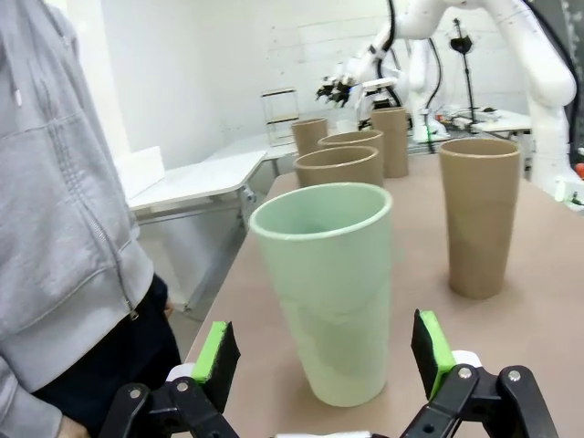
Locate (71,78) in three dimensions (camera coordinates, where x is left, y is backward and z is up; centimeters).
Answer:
(30.8, -35.4, 20.4)

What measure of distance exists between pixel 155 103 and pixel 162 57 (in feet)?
1.448

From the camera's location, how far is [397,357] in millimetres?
274

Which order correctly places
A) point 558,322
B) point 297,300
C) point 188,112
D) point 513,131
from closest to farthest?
point 297,300
point 558,322
point 513,131
point 188,112

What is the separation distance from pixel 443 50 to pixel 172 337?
3500 mm

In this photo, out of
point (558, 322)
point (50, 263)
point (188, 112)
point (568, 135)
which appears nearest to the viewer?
point (558, 322)

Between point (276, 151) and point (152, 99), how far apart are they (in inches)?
36.70

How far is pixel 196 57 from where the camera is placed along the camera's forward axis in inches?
108.34

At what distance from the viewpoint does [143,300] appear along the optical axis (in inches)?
17.60

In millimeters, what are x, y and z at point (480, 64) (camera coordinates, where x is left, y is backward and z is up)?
(-2082, -2981, 1804)

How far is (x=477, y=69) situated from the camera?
118.54 inches

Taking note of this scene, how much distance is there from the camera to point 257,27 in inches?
118.18

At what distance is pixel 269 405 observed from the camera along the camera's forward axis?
25.0 centimetres

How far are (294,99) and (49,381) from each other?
6.827ft

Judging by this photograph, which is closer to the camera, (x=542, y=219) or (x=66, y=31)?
(x=66, y=31)

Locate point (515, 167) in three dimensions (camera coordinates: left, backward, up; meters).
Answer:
(-0.200, -0.250, 0.053)

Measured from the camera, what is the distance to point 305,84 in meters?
3.263

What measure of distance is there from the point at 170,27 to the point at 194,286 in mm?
2045

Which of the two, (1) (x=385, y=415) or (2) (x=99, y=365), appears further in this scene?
(2) (x=99, y=365)

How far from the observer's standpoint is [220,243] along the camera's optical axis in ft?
8.666

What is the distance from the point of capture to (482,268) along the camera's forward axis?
0.982ft

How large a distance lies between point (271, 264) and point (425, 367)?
106 mm
